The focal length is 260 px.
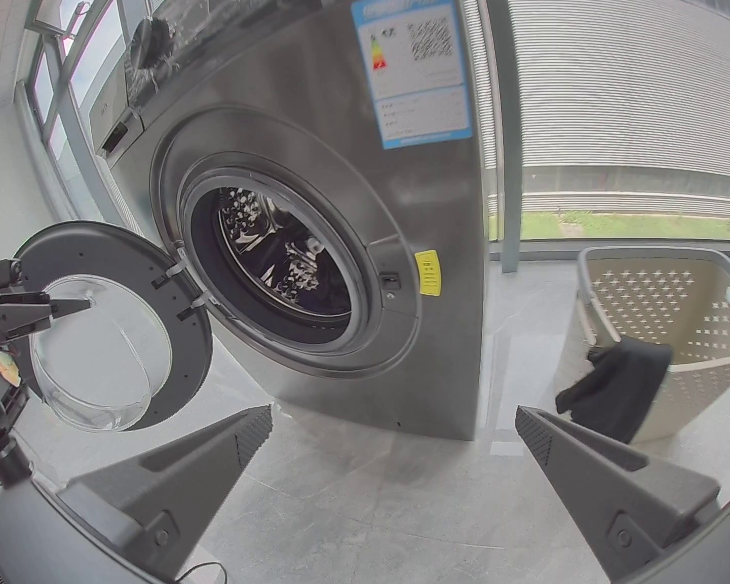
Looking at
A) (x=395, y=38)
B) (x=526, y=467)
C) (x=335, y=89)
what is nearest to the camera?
(x=395, y=38)

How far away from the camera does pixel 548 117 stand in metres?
0.64

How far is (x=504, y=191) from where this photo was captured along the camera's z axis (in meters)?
0.73

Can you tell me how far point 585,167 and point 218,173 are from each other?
3.598ft

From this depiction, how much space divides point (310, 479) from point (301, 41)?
0.76m

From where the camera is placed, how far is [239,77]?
0.18 metres

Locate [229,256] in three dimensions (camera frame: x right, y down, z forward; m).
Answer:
(-0.263, -0.067, 0.480)

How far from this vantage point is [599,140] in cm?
61.0

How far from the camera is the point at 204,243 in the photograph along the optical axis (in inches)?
16.11

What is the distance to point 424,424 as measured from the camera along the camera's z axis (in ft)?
1.67

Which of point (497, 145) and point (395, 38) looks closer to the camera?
point (395, 38)

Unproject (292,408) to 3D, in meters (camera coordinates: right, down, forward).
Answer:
(-0.215, 0.340, 0.730)

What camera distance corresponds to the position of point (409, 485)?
19.46 inches

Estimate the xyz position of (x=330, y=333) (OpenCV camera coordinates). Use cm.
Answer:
(-5.9, 7.1, 45.2)

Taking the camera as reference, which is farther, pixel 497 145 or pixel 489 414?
pixel 497 145

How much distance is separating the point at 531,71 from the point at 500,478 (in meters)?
1.13

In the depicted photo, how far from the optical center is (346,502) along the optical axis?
49.8cm

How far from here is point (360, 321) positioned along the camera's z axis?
1.143ft

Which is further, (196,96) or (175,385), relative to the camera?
(175,385)

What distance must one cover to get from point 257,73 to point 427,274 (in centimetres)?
24.2

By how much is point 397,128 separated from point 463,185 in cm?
6.6

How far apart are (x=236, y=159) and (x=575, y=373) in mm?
640

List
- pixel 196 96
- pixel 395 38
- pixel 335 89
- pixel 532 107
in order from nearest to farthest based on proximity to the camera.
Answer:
1. pixel 395 38
2. pixel 335 89
3. pixel 196 96
4. pixel 532 107
